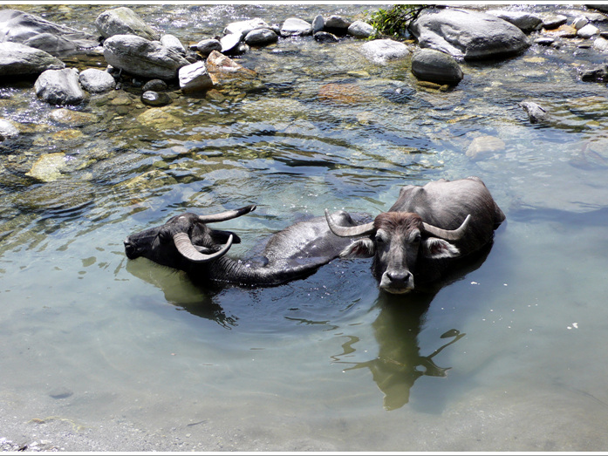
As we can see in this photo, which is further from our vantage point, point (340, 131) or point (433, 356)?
point (340, 131)

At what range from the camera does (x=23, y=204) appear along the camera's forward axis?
25.4 ft

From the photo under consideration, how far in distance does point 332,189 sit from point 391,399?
4.12 metres

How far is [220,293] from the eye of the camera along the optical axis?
6.00 metres

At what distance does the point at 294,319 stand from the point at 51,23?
12414 millimetres

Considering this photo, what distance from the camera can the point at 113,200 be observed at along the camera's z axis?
7.80 metres

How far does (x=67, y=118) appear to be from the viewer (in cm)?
1036

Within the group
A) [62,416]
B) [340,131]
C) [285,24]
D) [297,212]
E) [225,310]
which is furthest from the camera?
[285,24]

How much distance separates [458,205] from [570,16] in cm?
1095

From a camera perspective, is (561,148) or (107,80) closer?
(561,148)

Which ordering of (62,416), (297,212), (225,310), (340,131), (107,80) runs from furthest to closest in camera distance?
(107,80)
(340,131)
(297,212)
(225,310)
(62,416)

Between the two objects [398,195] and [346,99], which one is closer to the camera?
[398,195]

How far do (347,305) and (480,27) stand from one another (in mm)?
9782

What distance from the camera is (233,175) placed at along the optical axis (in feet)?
27.5

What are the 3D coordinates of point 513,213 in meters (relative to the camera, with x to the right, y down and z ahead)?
(2.77, -0.19, 7.04)

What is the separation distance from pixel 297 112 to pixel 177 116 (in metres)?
2.38

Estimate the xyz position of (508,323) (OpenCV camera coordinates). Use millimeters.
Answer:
(1950, 909, 5089)

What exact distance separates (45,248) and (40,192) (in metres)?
1.74

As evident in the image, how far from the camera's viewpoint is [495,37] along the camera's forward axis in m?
12.5

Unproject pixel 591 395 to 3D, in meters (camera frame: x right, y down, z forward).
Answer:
(2.23, 1.30, 4.13)

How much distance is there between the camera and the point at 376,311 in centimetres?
551

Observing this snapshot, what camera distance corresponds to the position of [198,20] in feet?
54.4

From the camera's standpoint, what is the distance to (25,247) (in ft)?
22.1
